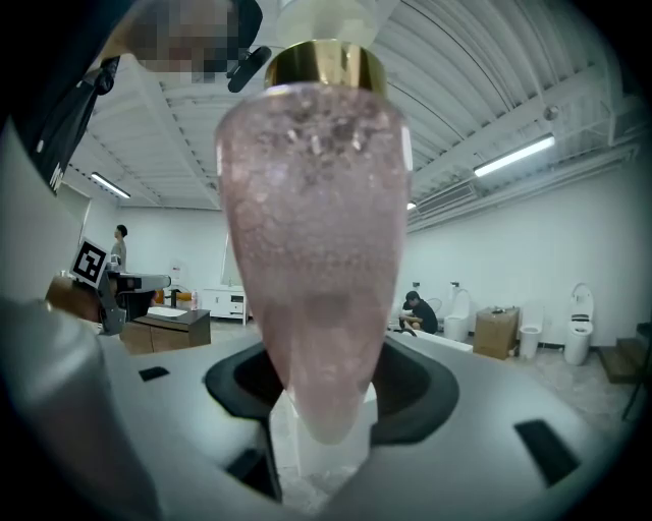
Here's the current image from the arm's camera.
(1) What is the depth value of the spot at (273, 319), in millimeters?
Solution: 89 millimeters
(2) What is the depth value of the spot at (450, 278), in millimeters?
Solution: 2937 millimeters
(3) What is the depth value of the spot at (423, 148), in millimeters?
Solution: 1642 millimeters
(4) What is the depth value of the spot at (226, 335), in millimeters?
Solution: 2333 millimeters
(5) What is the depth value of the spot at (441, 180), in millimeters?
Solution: 2230 millimeters
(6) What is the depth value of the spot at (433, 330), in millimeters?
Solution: 2221 millimeters
